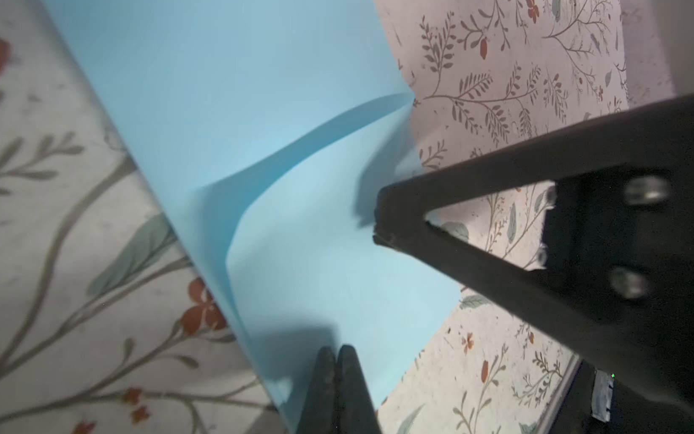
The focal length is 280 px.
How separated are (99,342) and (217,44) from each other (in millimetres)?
74

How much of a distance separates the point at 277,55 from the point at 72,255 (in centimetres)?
7.0

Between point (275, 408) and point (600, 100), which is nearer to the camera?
point (275, 408)

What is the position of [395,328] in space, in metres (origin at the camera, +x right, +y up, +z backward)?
(0.020, -0.043, -0.122)

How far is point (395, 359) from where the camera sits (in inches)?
4.84

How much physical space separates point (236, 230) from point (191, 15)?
0.176ft

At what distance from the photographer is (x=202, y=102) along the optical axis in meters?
0.072

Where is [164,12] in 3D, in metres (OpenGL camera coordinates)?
(-0.045, 0.047, -0.065)

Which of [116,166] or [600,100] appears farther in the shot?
[600,100]

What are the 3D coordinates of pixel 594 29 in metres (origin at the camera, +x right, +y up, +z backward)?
(0.244, 0.173, -0.280)

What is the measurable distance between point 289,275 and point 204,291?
0.025m

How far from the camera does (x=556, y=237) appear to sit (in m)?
0.096

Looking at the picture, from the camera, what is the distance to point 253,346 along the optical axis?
8.5cm

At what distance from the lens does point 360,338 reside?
4.34 inches

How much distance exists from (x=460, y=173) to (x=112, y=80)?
9.0 cm

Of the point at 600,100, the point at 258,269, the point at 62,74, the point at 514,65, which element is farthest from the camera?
the point at 600,100

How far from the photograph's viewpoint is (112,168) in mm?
63

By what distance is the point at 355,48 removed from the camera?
0.102 m

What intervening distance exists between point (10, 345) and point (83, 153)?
3.9cm

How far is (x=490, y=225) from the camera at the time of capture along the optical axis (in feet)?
0.554

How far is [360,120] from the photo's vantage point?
104 mm

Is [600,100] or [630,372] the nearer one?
[630,372]

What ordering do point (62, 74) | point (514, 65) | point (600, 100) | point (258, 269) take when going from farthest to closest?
point (600, 100), point (514, 65), point (258, 269), point (62, 74)
